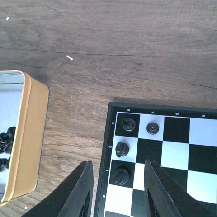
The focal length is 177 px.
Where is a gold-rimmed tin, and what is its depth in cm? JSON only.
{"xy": [32, 131], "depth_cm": 25.6}
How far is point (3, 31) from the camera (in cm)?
35.5
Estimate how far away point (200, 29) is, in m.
0.262
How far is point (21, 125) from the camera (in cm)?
23.4
